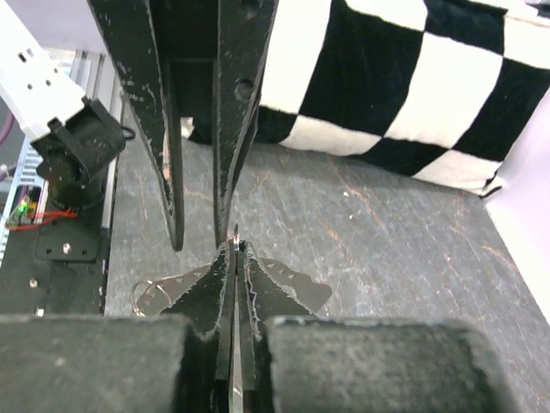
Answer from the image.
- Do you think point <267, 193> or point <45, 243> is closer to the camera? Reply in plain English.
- In this photo, of point <267, 193> and point <45, 243>, the one closer to the camera is point <45, 243>.
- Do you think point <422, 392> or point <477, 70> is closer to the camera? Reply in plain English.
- In this photo, of point <422, 392> and point <477, 70>, the one closer to the camera is point <422, 392>.
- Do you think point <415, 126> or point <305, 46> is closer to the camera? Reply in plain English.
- In this photo, of point <415, 126> and point <305, 46>, the one closer to the camera is point <305, 46>.
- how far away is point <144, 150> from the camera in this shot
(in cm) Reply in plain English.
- Point <144, 150> sits 56.4 centimeters from the camera.
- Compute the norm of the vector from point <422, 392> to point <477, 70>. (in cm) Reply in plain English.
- From point <422, 392> to point <477, 70> it is 65.6 centimeters.
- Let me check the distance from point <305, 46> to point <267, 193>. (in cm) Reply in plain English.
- The vector from point <305, 46> to point <267, 193> has a length of 22.3 centimeters.
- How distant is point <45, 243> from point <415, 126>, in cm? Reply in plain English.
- As the crow flies, point <415, 126> to point <45, 243> is 55.6 centimeters.
